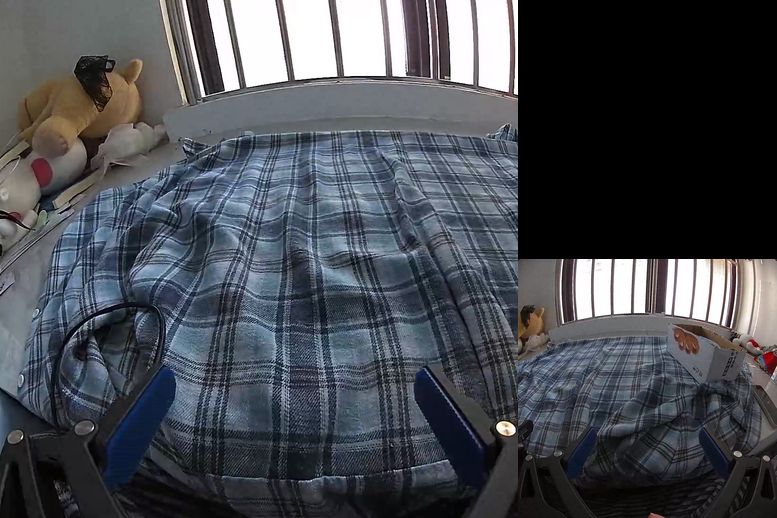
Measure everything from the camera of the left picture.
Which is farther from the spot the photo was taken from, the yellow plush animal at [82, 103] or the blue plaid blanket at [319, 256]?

the yellow plush animal

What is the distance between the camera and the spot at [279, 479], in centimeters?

10.9 centimeters

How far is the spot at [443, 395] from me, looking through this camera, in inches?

2.8 inches

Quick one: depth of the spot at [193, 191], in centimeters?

35.0 centimeters

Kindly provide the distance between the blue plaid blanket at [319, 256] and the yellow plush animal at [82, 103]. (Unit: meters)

0.634 meters

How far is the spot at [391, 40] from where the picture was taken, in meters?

0.486 meters

